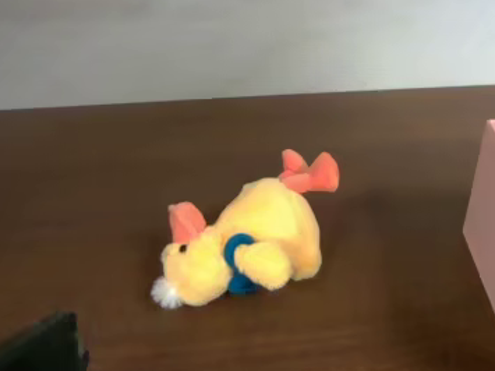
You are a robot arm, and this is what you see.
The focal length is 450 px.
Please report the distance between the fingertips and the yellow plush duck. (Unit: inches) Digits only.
8.2
